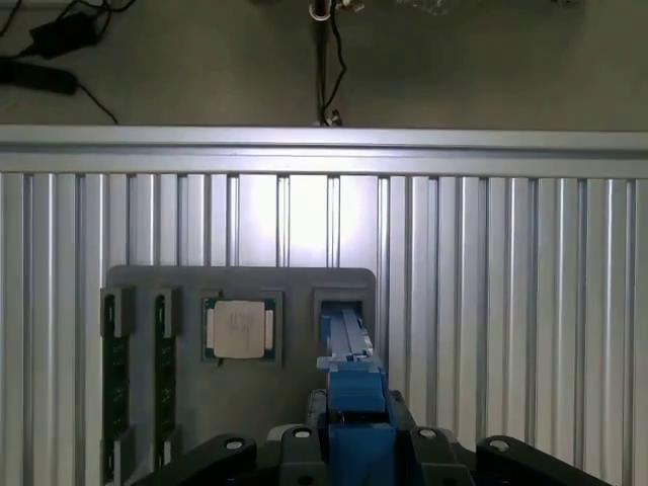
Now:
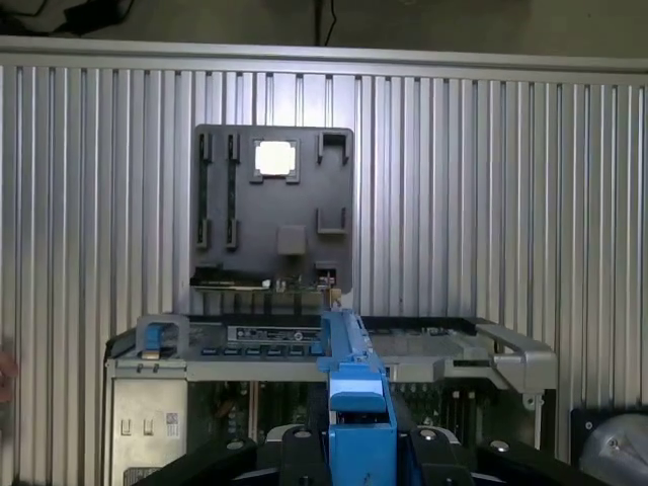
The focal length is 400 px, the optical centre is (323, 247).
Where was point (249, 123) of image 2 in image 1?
[199, 260]
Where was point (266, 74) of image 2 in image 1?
[228, 176]
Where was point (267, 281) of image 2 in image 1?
out of view
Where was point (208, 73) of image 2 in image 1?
[130, 176]
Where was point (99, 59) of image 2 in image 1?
out of view
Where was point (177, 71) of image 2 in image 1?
[80, 174]
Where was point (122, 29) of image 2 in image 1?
[98, 51]
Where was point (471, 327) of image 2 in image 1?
out of view
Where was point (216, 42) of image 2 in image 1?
[207, 62]
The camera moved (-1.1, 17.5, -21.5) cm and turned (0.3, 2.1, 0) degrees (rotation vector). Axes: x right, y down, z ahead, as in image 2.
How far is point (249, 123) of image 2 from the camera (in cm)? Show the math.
Match in image 1: (199, 260)
Lens distortion: small
Corrected for the turn = (199, 260) rotated by (-0.3, -2.1, 0) degrees = (183, 262)
Parallax in y = 262 − 123 = 139 px
Pixels from centre = 262 − 247 = 15 px
Depth = (focal length × move down − pixels from centre × move ahead) / parallax = (400 × 17.5 − 15 × (-21.5)) / 139 = (7000 − (-322.5)) / 139 = 7322.5 / 139 = 52.7 cm
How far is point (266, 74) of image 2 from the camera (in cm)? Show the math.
Match in image 1: (228, 176)
Lens distortion: small
Corrected for the turn = (228, 176) rotated by (-0.3, -2.1, 0) degrees = (212, 177)
Parallax in y = 177 − 74 = 103 px
Pixels from centre = 177 − 247 = -70 px
Depth = (focal length × move down − pixels from centre × move ahead) / parallax = (400 × 17.5 − (-70) × (-21.5)) / 103 = (7000 − 1505) / 103 = 5495 / 103 = 53.3 cm
